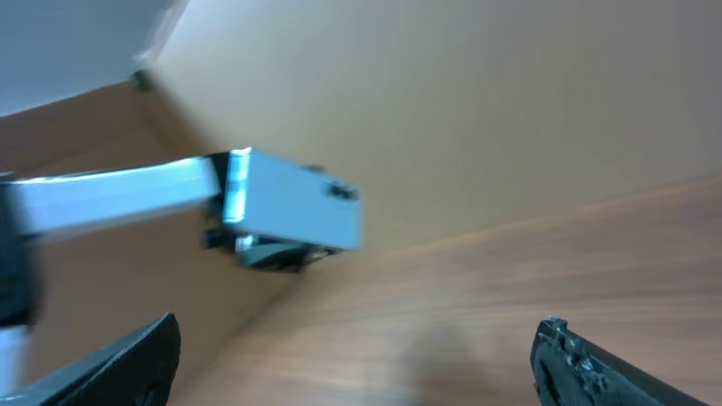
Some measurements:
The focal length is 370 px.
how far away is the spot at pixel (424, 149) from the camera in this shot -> 703 mm.
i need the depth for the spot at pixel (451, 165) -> 688 mm.
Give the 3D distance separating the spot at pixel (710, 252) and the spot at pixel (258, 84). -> 829 mm.
